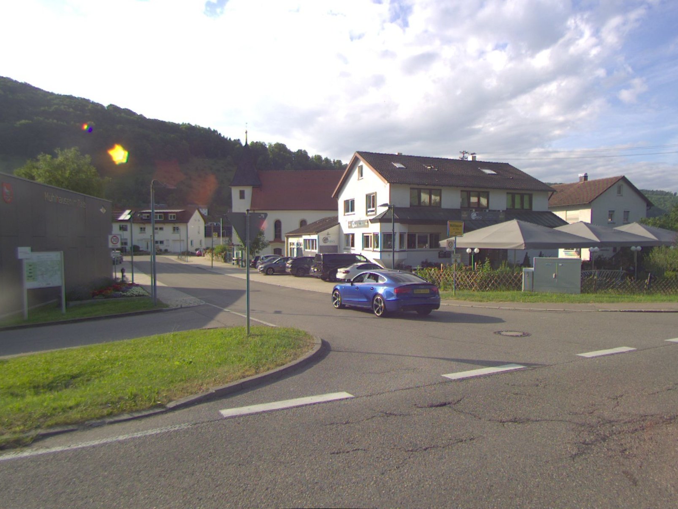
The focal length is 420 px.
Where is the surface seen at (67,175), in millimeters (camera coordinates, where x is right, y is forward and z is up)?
(-34212, 51668, 9572)

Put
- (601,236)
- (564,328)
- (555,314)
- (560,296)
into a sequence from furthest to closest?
1. (601,236)
2. (560,296)
3. (555,314)
4. (564,328)

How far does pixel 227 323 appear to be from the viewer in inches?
396

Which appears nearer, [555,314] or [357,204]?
[555,314]

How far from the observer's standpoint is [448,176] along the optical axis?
112 feet

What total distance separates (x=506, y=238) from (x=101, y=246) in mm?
24452

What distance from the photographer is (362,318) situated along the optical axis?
11.4 metres

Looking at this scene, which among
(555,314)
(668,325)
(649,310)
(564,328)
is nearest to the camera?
(564,328)

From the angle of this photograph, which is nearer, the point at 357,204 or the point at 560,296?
the point at 560,296

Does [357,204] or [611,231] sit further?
[357,204]

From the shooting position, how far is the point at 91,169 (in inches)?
2252

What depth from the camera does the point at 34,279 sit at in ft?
49.5

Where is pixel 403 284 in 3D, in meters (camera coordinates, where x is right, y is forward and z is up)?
(1.77, 11.60, -0.80)

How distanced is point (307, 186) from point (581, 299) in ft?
177

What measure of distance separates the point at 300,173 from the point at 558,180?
3687 cm

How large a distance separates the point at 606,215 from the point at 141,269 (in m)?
48.2

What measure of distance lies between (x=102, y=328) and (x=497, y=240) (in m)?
18.1

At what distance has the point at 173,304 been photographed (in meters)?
16.1

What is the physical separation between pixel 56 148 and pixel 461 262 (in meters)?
52.5

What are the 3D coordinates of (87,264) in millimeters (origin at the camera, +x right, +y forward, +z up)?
(-15851, 25803, -604)

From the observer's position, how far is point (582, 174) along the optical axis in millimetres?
48057

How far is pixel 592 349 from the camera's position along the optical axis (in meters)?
7.26

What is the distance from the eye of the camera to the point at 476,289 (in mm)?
19281
